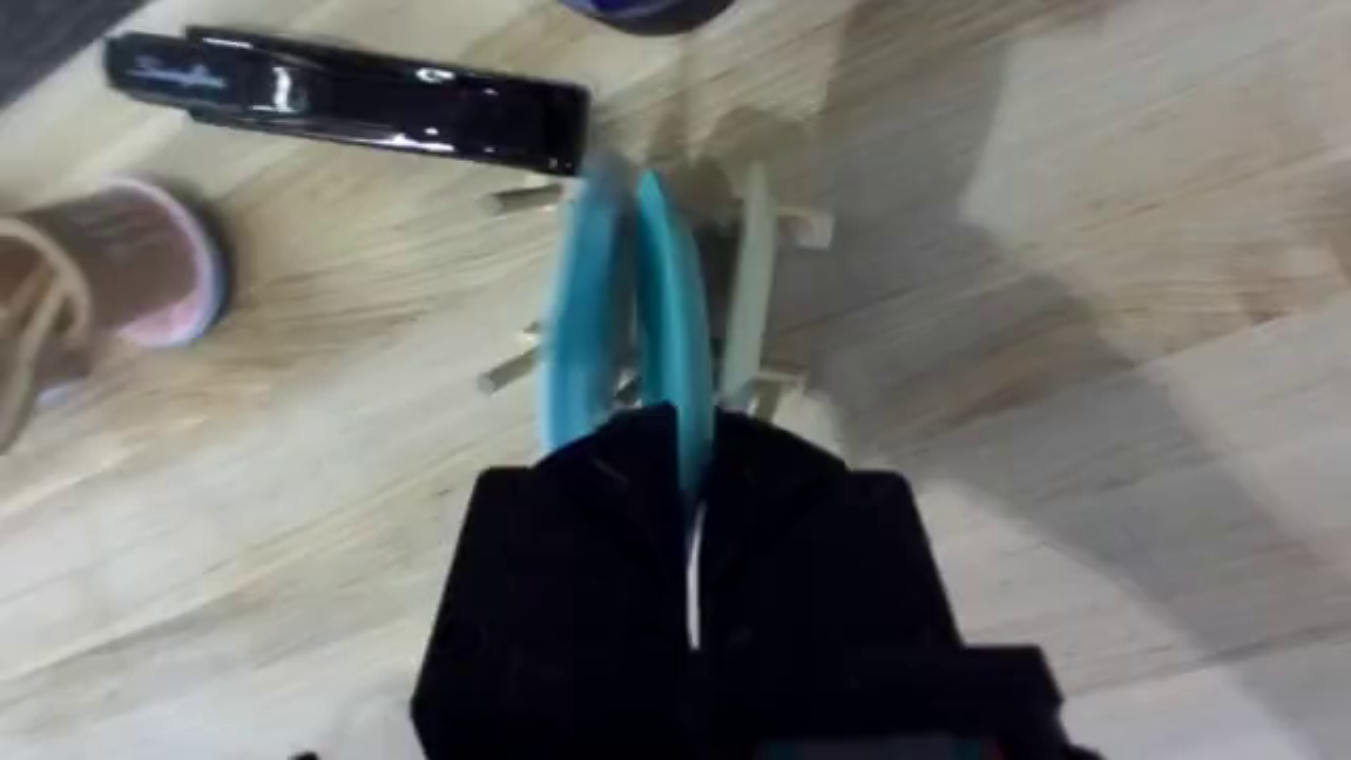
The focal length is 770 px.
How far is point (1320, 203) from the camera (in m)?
0.272
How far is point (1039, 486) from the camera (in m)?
0.319
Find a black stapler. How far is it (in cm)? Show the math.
Location: (256, 83)
Opposite edges: (104, 58), (585, 134)
Apparent size = sqrt((585 - 104)^2 + (134 - 58)^2) = 487 px
True size ≈ 18.0 cm
Depth = focal length * true size / apparent size = 770 * 18.0 / 487 = 28.5 cm
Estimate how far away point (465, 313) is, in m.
0.355
